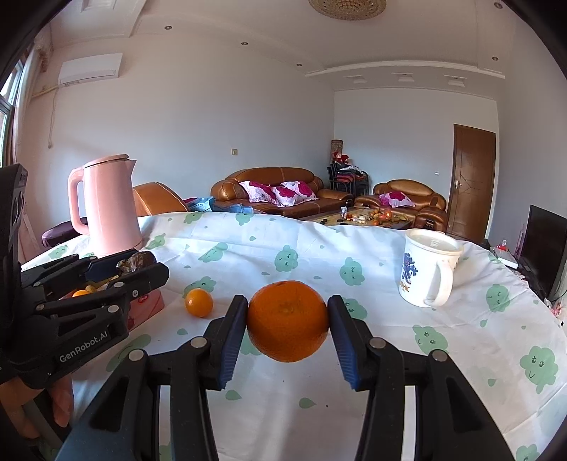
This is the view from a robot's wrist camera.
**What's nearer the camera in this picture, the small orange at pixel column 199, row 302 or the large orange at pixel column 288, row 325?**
large orange

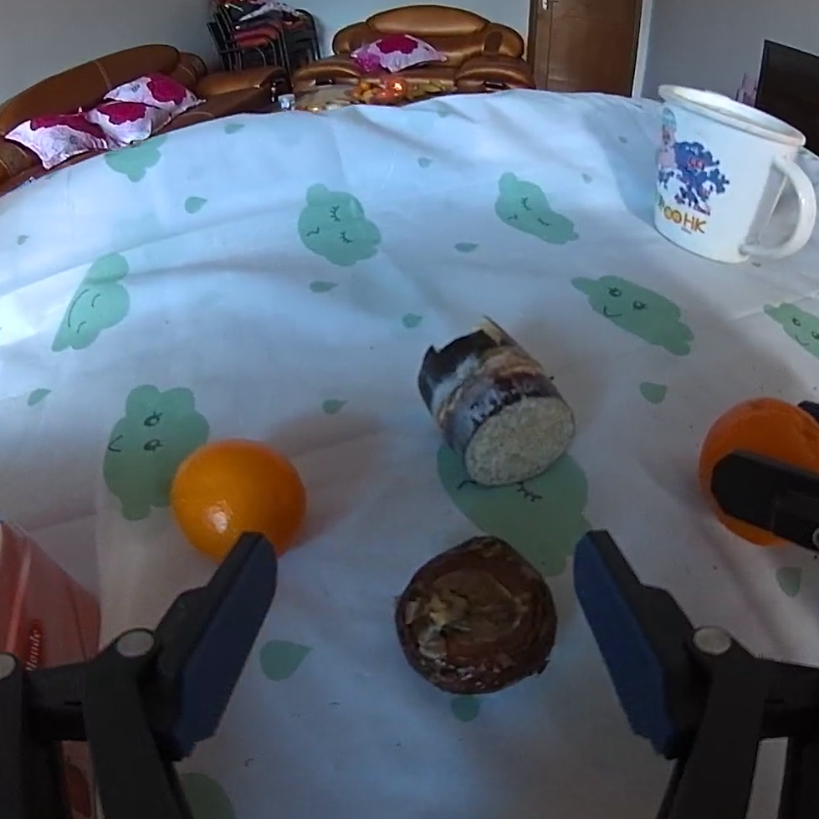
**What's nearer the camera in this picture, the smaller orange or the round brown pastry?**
round brown pastry

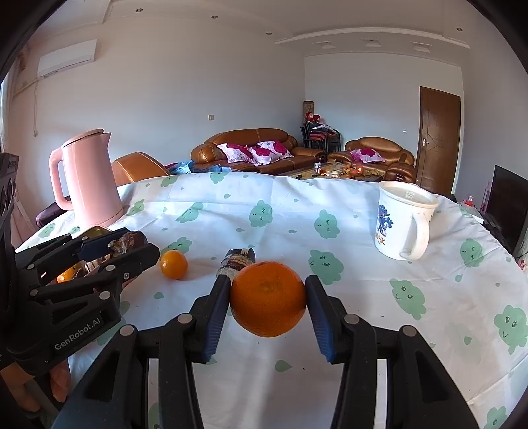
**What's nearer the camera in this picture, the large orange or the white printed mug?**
large orange

